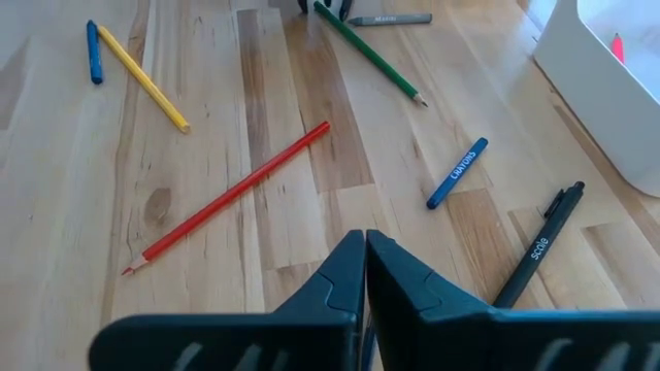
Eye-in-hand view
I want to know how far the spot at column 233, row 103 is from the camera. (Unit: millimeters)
I'd estimate 279 millimeters.
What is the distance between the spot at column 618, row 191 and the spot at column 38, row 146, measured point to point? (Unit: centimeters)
43.9 centimeters or so.
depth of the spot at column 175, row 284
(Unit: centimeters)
The depth is 20.2 centimeters.
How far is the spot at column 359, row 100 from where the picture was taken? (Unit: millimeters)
Approximately 287 millimeters.
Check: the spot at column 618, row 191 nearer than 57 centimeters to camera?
Yes.
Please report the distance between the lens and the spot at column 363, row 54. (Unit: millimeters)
Roughly 318 millimeters from the viewpoint.
